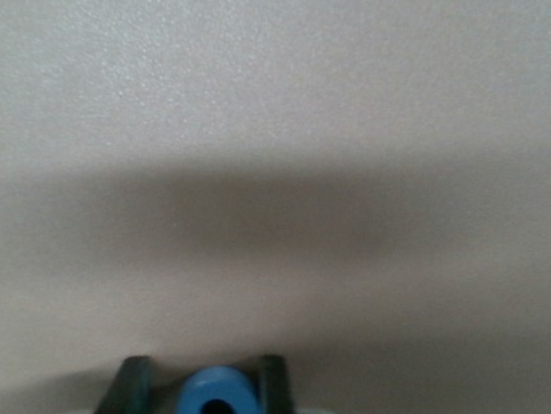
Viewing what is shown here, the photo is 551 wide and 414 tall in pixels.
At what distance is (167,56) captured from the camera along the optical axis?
0.143 metres

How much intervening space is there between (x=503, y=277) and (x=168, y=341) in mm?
103

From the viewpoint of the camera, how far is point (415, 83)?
15.1 centimetres

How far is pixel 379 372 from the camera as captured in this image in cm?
16.3

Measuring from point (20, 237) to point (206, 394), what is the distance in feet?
0.231

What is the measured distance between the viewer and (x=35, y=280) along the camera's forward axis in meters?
0.148

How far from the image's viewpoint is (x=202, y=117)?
146 millimetres

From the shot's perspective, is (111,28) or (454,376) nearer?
(111,28)

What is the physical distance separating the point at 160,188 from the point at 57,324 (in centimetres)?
5.2

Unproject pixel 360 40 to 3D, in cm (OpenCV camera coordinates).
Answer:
(2.4, -4.7, 14.7)

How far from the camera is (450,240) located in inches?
6.24

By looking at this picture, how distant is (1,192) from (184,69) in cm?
6.4

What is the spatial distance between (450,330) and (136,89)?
0.118 meters

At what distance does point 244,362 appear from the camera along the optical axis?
0.158 meters

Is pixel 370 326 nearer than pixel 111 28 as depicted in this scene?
No

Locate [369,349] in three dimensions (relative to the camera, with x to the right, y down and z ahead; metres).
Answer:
(0.028, 0.043, 0.161)

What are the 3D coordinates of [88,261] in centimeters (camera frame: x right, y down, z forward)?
(-5.5, 1.6, 14.9)

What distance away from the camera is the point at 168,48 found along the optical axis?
0.467ft

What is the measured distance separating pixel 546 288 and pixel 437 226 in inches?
1.56

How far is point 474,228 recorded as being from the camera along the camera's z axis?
159 mm
